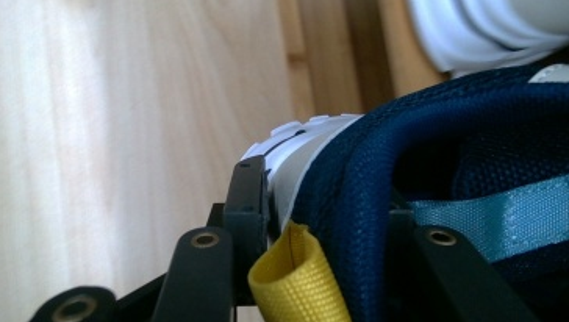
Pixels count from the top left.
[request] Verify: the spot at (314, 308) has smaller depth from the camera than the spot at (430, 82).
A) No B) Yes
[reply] B
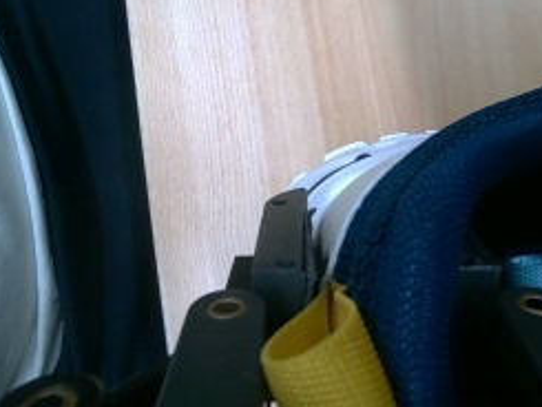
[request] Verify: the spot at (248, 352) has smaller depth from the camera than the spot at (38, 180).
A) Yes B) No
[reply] A
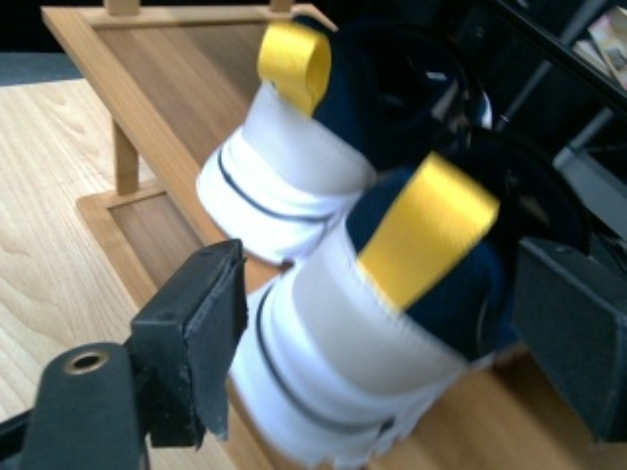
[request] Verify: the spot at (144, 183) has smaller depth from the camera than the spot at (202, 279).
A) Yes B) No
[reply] B
